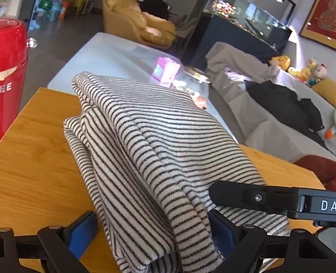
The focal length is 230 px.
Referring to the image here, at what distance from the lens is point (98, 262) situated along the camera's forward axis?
0.132 meters

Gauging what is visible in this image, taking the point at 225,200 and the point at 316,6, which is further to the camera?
the point at 316,6

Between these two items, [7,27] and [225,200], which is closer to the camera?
[225,200]

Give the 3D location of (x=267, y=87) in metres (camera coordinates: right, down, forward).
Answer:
(0.707, -0.365, 1.517)

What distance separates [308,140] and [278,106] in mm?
313

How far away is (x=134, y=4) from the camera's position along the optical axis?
229.9 cm

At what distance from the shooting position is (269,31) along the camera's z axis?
2.494m

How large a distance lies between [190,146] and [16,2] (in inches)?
110.26

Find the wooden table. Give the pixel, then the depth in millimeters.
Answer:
[31, 172], 169 millimeters

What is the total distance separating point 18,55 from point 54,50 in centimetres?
205.6

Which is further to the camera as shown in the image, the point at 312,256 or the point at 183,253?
the point at 183,253

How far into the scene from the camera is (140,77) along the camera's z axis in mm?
877

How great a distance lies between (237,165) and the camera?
21.0 centimetres

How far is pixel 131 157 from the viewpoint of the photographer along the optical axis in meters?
0.144

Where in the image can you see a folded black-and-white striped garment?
(149,140)

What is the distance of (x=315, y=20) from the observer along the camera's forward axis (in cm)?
205.2

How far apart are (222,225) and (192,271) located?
0.031 metres

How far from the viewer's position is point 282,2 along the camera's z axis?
8.240 ft

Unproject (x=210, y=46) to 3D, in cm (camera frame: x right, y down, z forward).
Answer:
(46.6, -98.9, 236.4)
